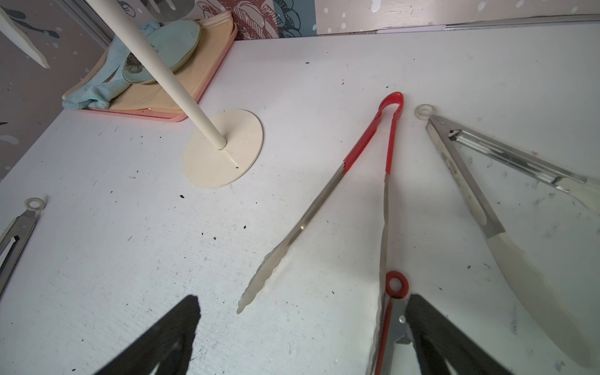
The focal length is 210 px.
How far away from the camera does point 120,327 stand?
25.6cm

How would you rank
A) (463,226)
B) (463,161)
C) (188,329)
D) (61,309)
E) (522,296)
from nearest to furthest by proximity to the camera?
(188,329) → (522,296) → (463,226) → (463,161) → (61,309)

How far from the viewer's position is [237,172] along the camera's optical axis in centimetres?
30.6

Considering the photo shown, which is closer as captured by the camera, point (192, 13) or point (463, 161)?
point (463, 161)

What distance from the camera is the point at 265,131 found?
332mm

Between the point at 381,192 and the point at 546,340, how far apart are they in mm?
168

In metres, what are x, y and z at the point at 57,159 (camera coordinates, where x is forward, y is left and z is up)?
(0.435, 0.505, 0.050)

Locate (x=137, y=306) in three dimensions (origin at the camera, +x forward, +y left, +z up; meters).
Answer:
(0.262, 0.203, -0.141)

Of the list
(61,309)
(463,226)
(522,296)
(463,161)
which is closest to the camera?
(522,296)

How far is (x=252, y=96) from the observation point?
0.374 meters

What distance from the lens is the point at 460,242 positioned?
0.208 meters

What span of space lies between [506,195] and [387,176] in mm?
115

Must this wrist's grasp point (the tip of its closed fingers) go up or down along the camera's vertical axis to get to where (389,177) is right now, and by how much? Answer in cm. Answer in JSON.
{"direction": "up", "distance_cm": 5.9}

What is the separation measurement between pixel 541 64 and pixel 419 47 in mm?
148

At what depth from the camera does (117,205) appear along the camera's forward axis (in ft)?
1.117

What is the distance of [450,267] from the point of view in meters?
0.202

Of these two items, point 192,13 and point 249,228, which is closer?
point 249,228

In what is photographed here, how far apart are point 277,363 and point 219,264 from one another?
4.69 inches

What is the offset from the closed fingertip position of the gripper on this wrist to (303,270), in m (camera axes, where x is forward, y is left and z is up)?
(0.138, -0.003, -0.038)

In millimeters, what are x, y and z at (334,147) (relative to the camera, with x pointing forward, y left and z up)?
(290, -46, 48)

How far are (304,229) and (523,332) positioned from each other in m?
0.205

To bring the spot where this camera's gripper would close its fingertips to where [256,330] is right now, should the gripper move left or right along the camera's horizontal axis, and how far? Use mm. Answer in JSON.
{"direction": "left", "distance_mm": 47}

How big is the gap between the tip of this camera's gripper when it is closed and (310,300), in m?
0.139

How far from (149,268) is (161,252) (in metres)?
0.023

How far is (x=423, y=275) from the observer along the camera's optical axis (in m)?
0.205

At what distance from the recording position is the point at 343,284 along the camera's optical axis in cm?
21.9
